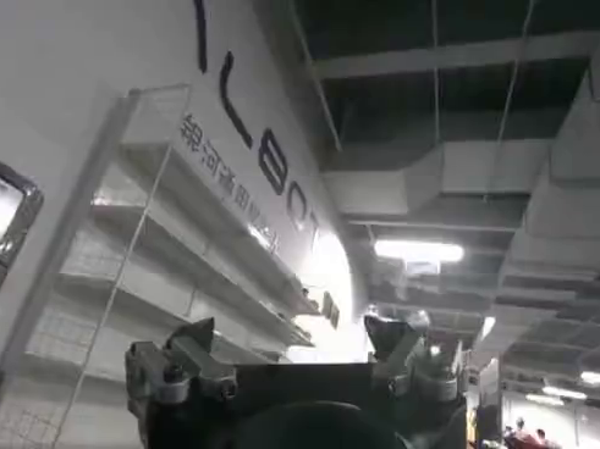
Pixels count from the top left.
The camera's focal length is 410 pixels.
Between the spot at pixel (x=491, y=125) and the spot at pixel (x=141, y=73), which is nearer the lens?
A: the spot at pixel (x=491, y=125) B: the spot at pixel (x=141, y=73)
B
which one is more distant the spot at pixel (x=441, y=131) or the spot at pixel (x=159, y=59)
A: the spot at pixel (x=441, y=131) B: the spot at pixel (x=159, y=59)
A
Determine whether the spot at pixel (x=457, y=161) is located at a distance greater than 3 meters from the camera.
A: Yes B: No
A
dist the spot at pixel (x=141, y=73) to the spot at pixel (x=457, y=161)?
A: 8.35 meters B: 5.81 meters C: 12.00 meters D: 4.04 meters
D
